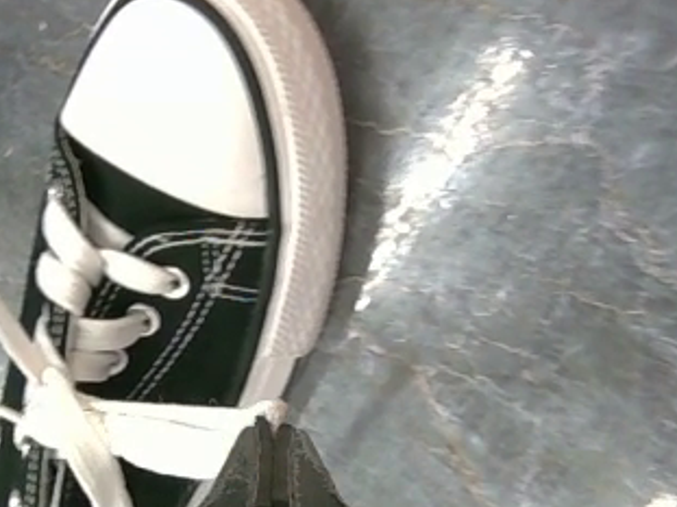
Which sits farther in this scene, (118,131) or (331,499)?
(118,131)

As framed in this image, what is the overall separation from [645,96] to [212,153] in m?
0.100

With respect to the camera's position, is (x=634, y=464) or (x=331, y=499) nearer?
(x=331, y=499)

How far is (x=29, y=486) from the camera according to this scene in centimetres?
21.8

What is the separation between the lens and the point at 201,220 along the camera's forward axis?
0.692 feet

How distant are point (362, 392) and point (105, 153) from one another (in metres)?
0.094

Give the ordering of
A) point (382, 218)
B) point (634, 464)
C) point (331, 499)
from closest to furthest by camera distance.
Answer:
point (331, 499) → point (634, 464) → point (382, 218)

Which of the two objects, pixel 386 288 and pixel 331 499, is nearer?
pixel 331 499

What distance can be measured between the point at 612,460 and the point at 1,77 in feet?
0.760

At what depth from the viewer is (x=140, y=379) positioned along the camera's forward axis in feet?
0.767

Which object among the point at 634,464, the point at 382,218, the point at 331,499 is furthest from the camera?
the point at 382,218

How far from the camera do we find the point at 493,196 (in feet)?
0.709

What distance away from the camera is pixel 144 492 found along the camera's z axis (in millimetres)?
218

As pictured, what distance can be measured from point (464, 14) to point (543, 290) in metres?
0.071

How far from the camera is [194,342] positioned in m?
0.225

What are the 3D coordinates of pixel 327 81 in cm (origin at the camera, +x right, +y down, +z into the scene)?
(-0.3, -4.2, 21.5)

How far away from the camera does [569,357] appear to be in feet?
0.687

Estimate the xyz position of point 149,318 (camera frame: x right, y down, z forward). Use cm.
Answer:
(-5.1, 1.8, 22.8)

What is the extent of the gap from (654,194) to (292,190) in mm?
84

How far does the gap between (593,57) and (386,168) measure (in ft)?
0.188

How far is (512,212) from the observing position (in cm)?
21.4

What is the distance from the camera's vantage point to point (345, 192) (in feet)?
0.742

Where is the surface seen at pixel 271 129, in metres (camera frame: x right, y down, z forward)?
(-0.016, -0.029, 0.207)
